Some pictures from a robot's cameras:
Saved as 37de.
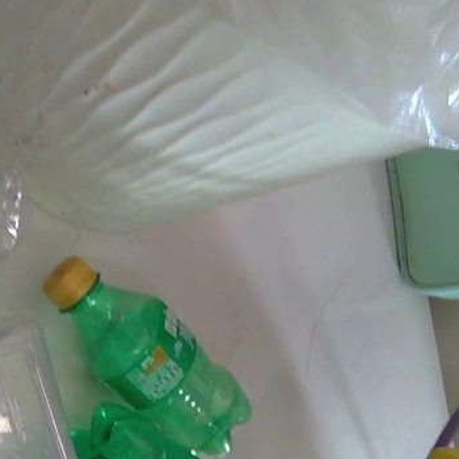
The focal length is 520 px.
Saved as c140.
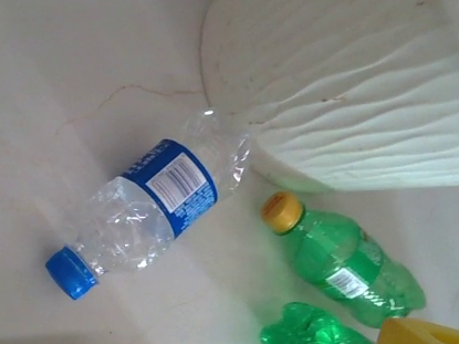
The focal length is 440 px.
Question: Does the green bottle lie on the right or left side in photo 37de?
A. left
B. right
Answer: A. left

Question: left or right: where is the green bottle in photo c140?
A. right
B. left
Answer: A. right

